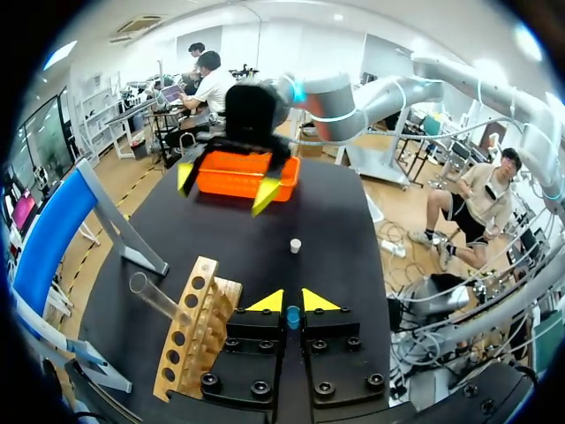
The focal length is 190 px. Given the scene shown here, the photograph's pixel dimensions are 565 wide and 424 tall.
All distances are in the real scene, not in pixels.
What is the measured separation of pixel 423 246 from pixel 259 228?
1.679m

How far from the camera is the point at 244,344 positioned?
6.6 cm

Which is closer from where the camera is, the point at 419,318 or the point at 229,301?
the point at 229,301

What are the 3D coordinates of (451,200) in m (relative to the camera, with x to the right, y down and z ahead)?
(1.302, -0.166, 1.113)

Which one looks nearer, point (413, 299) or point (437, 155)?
point (413, 299)

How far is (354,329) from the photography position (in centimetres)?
7.1

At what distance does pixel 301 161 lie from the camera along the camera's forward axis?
65.8cm

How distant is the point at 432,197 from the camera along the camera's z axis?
1250mm

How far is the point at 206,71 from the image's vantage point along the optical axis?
1231 millimetres

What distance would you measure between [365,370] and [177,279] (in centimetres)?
38.2

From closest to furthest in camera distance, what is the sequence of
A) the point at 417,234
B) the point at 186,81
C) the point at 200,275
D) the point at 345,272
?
1. the point at 200,275
2. the point at 345,272
3. the point at 417,234
4. the point at 186,81

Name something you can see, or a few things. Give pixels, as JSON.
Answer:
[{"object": "clear glass tube", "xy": [159, 298]}]

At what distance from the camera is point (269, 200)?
0.203 m

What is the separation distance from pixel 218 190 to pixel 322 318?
1.564ft

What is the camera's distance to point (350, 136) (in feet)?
1.170

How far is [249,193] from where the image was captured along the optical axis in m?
0.481

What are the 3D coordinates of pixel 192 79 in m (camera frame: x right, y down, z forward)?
(-1.585, -2.265, 2.045)

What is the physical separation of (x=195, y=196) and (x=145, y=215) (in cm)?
16.7
